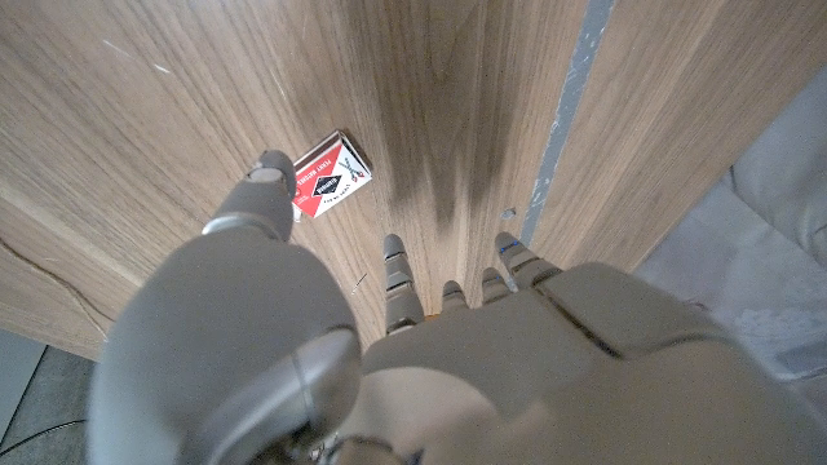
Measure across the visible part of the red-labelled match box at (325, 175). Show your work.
True size ≈ 3.7 cm
Edge pixels: (309, 153), (343, 200)
Apparent size = √((343 - 309)² + (200 - 153)²) = 58 px
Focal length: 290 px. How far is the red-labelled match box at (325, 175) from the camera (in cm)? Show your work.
Depth = focal length × true size / apparent size = 290 × 3.7 / 58 = 18.5 cm
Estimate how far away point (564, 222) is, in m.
0.33
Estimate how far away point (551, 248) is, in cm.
36.7
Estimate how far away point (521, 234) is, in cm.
32.4
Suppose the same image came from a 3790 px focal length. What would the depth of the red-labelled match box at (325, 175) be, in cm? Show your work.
Depth = focal length × true size / apparent size = 3790 × 3.7 / 58 = 241.8 cm
